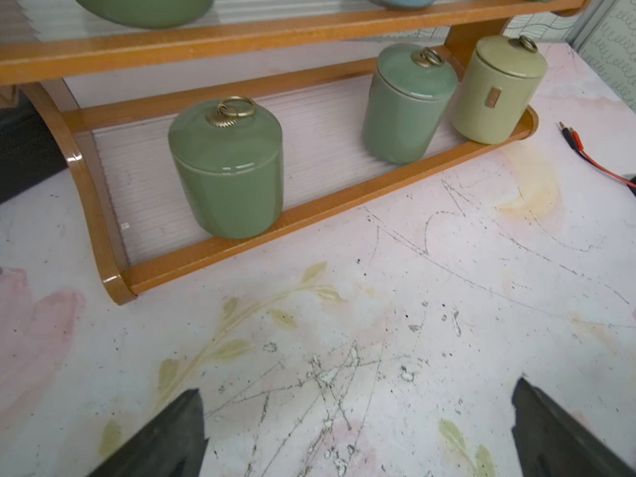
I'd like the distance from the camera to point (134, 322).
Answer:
26.3cm.
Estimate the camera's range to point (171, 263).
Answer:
26.2cm.
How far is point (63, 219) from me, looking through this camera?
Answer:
29.8cm.
